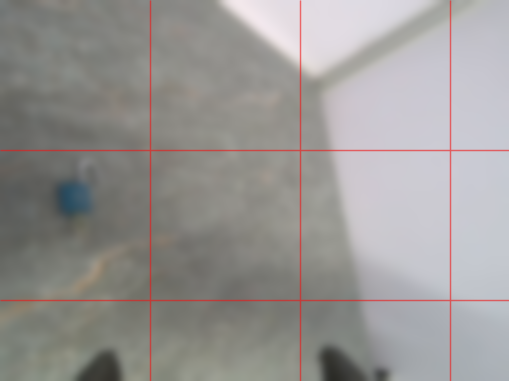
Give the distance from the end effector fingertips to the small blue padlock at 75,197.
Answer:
Approximately 207 mm
